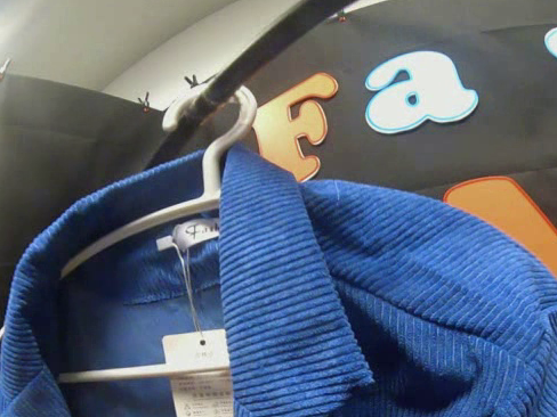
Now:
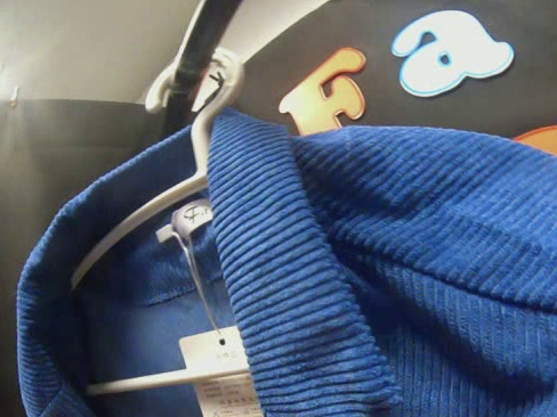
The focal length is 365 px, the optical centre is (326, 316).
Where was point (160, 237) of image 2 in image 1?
[159, 246]
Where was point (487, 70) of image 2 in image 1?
[449, 115]
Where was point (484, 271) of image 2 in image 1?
[426, 302]
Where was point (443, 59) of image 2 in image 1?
[410, 99]
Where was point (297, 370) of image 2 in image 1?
[282, 360]
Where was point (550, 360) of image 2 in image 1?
[470, 366]
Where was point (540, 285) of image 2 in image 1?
[465, 314]
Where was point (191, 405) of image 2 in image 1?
[163, 396]
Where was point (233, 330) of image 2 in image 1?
[217, 332]
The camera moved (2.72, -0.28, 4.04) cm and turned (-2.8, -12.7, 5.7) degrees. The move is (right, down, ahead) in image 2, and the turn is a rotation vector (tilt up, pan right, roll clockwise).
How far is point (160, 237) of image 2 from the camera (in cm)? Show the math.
Same point in image 1: (159, 246)
Lens distortion: too large to triangulate
Depth: about 16.9 cm
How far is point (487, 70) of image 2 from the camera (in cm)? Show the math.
Same point in image 1: (449, 115)
Lens distortion: too large to triangulate
Depth: about 44.9 cm
